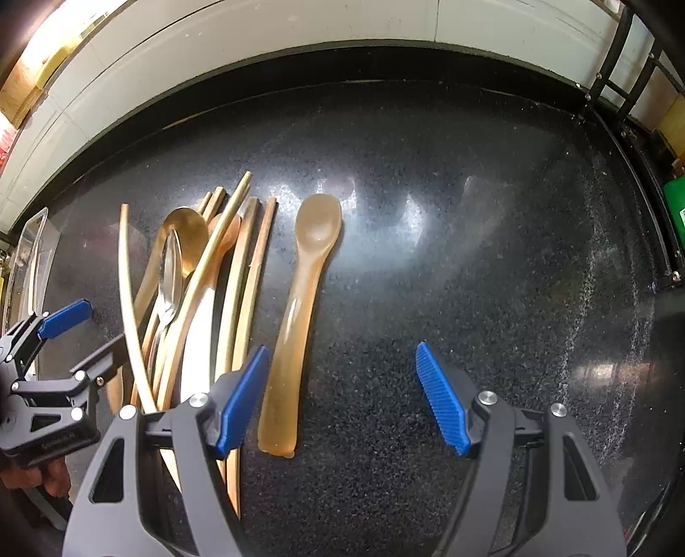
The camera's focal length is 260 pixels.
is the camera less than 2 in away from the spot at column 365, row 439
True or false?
false
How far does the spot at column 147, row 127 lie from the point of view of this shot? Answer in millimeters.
About 201 mm from the camera.
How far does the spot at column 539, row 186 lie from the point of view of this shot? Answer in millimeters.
It's 145 mm away.
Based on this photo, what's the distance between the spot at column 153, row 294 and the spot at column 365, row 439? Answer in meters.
Just about 0.156 m.
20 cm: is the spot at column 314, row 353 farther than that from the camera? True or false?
false
